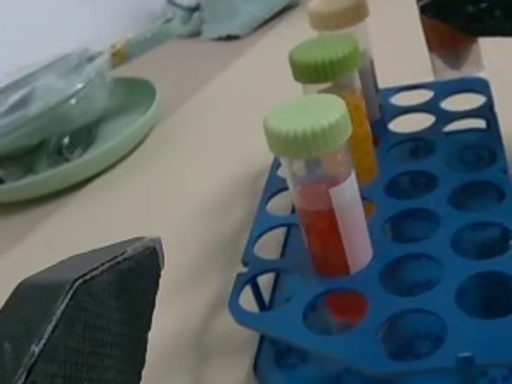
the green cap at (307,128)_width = 0.03 m
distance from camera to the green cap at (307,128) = 0.26 m
